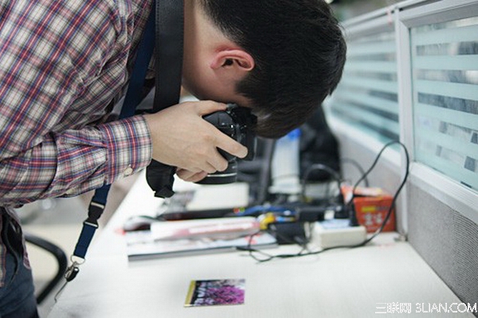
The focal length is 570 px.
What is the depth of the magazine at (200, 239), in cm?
127.8
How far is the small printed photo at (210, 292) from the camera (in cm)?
100.3
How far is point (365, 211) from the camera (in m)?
1.314
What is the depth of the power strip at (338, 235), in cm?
121.9
